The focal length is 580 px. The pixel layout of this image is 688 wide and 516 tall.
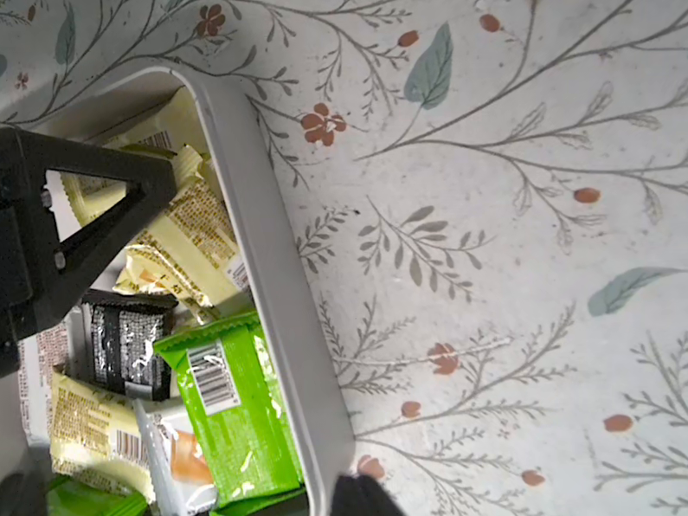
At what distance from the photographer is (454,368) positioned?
0.269m

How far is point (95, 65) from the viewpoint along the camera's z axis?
0.963 ft

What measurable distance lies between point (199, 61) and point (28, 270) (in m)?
0.147

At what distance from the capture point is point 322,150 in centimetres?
27.1

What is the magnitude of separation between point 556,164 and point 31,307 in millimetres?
202

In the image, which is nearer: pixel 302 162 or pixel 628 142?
pixel 628 142

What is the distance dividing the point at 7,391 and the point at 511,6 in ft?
1.020

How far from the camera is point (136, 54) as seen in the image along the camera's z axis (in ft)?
0.940

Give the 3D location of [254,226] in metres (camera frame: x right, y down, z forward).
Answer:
(-0.037, -0.012, 0.233)

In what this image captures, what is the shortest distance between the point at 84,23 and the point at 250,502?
24.2 cm

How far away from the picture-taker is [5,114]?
31.1cm

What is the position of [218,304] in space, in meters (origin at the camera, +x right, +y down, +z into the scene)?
(-0.058, 0.019, 0.263)

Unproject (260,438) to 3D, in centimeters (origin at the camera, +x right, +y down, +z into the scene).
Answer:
(-3.6, 6.6, 24.2)

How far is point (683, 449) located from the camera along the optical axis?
25.5 centimetres

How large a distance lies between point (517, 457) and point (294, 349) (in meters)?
0.097

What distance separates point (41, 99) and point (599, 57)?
0.276 m

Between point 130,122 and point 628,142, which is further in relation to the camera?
point 130,122

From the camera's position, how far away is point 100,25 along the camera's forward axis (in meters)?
0.290

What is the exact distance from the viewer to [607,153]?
9.77 inches

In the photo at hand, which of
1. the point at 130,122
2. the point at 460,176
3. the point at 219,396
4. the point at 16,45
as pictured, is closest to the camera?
the point at 219,396

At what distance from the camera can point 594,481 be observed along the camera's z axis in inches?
10.36

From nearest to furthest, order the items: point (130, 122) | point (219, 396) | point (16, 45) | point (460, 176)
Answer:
1. point (219, 396)
2. point (460, 176)
3. point (130, 122)
4. point (16, 45)

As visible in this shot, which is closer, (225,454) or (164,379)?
(225,454)
